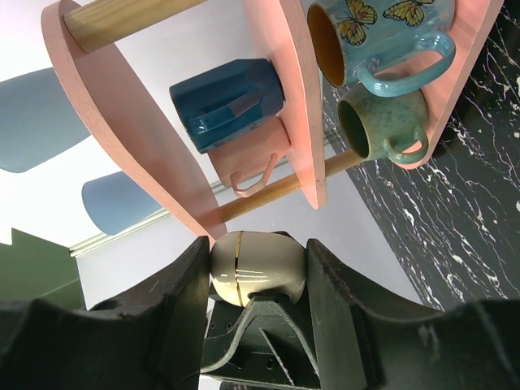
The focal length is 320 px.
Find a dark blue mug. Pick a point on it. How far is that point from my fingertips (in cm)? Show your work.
Where the fingertips would meet: at (259, 240), depth ≈ 14.9 cm
Dark blue mug: at (228, 101), depth ≈ 32.6 cm
Forward = object depth − fingertip depth = 32.6 − 14.9 = 17.7 cm
Right of the fingertips ≈ -3.4 cm
Down from the fingertips ≈ -11.9 cm
Straight-line distance = √(forward² + right² + down²) = √(17.7² + (-3.4)² + (-11.9)²) = 21.6 cm
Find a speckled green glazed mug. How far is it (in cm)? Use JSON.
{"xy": [382, 126], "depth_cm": 38.1}
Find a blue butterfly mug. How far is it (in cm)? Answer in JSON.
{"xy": [361, 36], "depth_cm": 27.8}
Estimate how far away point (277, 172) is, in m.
1.061
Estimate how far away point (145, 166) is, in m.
0.279
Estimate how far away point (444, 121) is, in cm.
38.9
